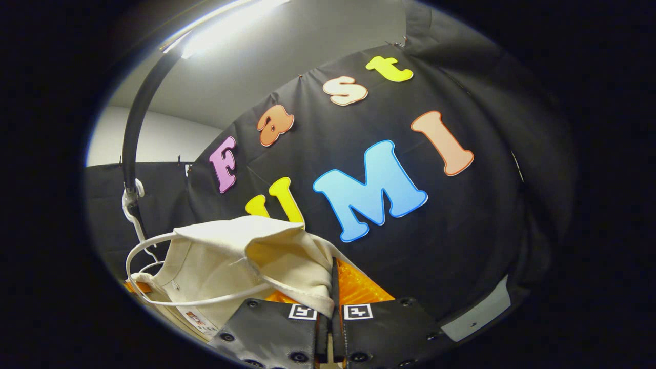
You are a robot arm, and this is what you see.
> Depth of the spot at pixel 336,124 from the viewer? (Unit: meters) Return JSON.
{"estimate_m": 0.644}
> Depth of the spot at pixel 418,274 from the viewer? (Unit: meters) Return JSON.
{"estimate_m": 0.527}
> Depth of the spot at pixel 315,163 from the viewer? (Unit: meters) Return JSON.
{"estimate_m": 0.654}
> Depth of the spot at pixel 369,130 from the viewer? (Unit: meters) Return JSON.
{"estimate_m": 0.605}
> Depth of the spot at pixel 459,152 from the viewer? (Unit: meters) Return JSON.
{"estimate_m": 0.492}
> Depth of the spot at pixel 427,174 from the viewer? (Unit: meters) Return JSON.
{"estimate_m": 0.535}
